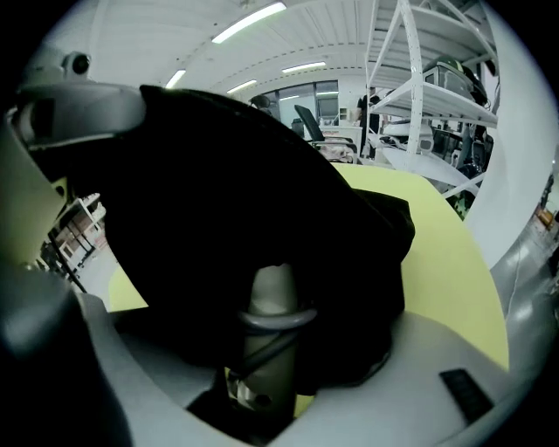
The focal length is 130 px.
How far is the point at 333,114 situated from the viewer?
385.7 centimetres

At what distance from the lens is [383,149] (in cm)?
80.2

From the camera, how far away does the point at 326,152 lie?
3.640ft

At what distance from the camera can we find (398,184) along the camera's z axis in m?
0.26

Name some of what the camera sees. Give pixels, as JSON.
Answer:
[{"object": "bag", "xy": [217, 218]}]

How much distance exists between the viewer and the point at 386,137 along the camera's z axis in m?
0.79

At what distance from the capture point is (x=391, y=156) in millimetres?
653

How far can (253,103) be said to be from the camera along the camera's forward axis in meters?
1.03
